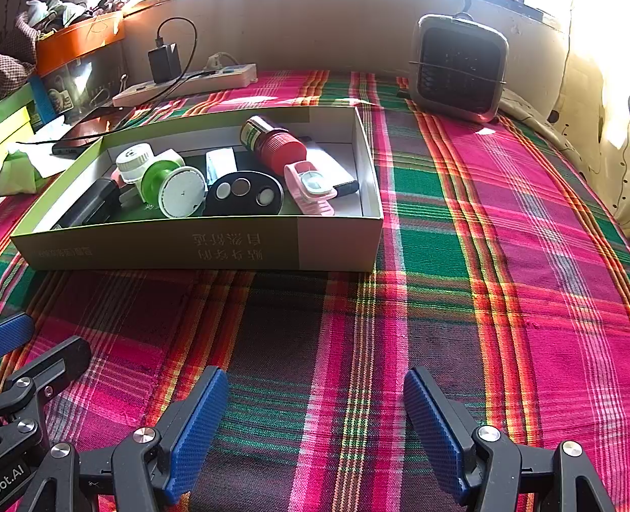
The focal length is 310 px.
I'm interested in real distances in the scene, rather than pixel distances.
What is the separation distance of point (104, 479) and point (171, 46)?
57.5cm

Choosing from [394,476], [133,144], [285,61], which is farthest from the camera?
[285,61]

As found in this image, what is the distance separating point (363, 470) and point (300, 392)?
4.0 cm

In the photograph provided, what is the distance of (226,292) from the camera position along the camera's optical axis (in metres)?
0.149

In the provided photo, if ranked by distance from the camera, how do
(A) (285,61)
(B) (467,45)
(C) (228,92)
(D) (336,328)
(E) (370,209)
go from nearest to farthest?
(D) (336,328), (E) (370,209), (B) (467,45), (C) (228,92), (A) (285,61)

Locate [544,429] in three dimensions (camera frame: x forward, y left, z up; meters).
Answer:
(0.094, -0.104, -0.073)

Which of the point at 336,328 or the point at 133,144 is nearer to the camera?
the point at 336,328

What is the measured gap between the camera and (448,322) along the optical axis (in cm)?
13.6

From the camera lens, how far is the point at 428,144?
0.271 metres

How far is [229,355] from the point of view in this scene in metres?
0.126

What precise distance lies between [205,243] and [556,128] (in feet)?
2.063

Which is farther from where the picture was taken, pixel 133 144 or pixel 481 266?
pixel 133 144

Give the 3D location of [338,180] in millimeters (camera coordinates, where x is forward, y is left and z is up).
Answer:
(196, -15, 49)

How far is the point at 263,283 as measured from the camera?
6.01 inches

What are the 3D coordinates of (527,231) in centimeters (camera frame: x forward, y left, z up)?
(18.5, -15.1, 2.2)

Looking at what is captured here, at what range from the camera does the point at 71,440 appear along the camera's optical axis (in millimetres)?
90

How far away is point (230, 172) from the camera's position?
17.7 centimetres

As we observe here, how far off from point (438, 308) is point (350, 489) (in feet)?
0.303

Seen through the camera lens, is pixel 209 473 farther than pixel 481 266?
No

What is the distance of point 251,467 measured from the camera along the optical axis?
9.3 centimetres

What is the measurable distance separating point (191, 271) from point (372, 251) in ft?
0.314

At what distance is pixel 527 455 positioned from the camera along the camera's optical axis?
57 mm

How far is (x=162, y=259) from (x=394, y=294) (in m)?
0.122
